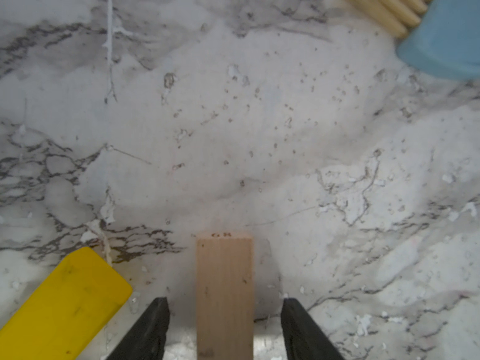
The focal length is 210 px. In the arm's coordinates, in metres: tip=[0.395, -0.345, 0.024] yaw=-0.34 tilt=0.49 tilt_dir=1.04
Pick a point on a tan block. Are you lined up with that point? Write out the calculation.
Tan block: pixel (224, 302)
Spot straight below the gripper: (223, 306)
Error right in the image ≈ -0.001 m
Error up in the image ≈ 0.007 m
Image right, in the arm's axes = (cos(yaw), sin(yaw)) = (cos(-0.34), sin(-0.34)) = (0.943, -0.333)
Image up, in the arm's axes = (-sin(yaw), cos(yaw)) = (0.333, 0.943)
Move = error right * image right + error up * image up = -0.001 * (0.943, -0.333) + 0.007 * (0.333, 0.943) = (0.001, 0.007) m
New position = tip + move = (0.395, -0.345) + (0.001, 0.007) = (0.396, -0.338) m
Length of the move = sqrt(0.001^2 + 0.007^2) = 0.007 m
Lined up (within 0.02 m)? 0.007 < 0.02, so yes
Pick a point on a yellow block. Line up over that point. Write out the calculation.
Yellow block: pixel (58, 314)
Spot straight below the gripper: (223, 306)
Error right in the image ≈ -0.067 m
Error up in the image ≈ 0.004 m
Image right, in the arm's axes = (cos(yaw), sin(yaw)) = (cos(-0.34), sin(-0.34)) = (0.943, -0.333)
Image up, in the arm's axes = (-sin(yaw), cos(yaw)) = (0.333, 0.943)
Move = error right * image right + error up * image up = -0.067 * (0.943, -0.333) + 0.004 * (0.333, 0.943) = (-0.062, 0.026) m
New position = tip + move = (0.395, -0.345) + (-0.062, 0.026) = (0.333, -0.319) m
Length of the move = sqrt((-0.062)^2 + 0.026^2) = 0.067 m
Already lined up (within 0.02 m)? 0.067 >= 0.02, so no
